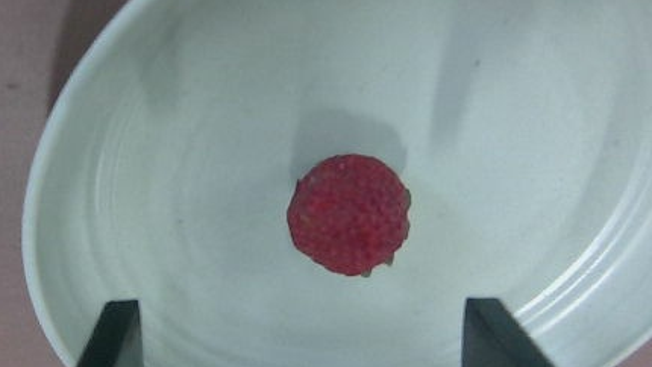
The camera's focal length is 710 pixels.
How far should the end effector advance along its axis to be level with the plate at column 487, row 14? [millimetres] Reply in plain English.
The forward distance from the fingertips along the gripper's pointing direction to the plate is 27 mm.
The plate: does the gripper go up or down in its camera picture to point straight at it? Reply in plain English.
To line up on the plate, the camera view shows the gripper should go up.
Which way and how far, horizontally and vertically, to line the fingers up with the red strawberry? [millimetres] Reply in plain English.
The horizontal and vertical correction to target the red strawberry is 14 mm right and 18 mm up.
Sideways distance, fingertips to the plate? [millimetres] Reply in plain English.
The off-center distance of the plate from the gripper centerline is 45 mm right.
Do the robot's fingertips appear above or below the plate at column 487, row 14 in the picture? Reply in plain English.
In the picture, the robot's fingertips are below the plate at column 487, row 14.
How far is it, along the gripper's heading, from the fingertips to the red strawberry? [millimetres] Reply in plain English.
The forward distance from the fingertips along the gripper's pointing direction to the red strawberry is 35 mm.
